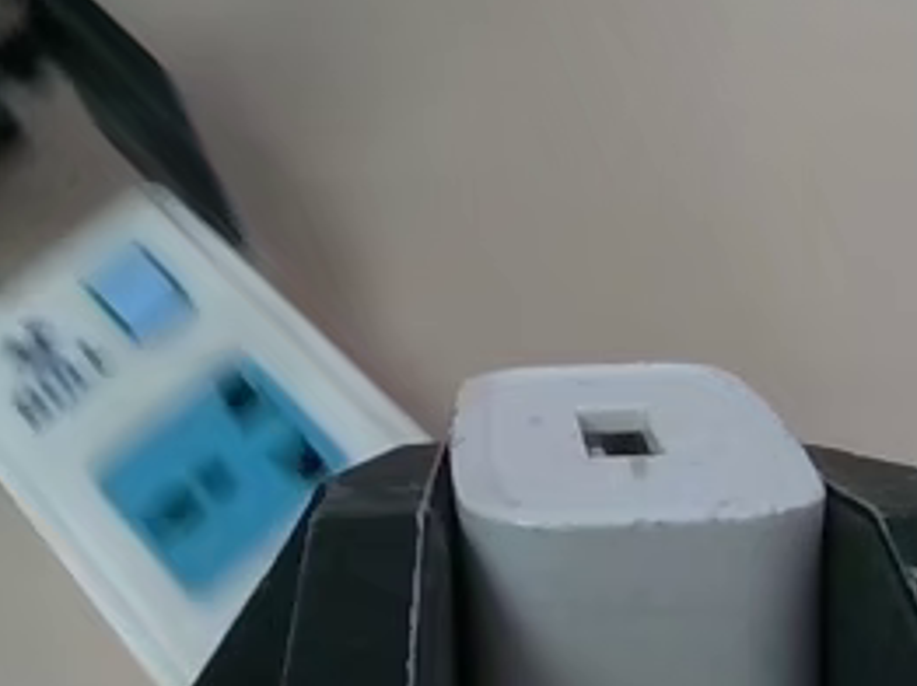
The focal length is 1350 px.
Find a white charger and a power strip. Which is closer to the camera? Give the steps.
White charger: pixel (642, 509), depth ~ 7.8 cm
Power strip: pixel (152, 400), depth ~ 22.7 cm
Comparison: 7.8 < 22.7
Closer: white charger
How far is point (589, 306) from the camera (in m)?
0.27
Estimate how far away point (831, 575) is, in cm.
8.2
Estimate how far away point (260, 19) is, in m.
0.32
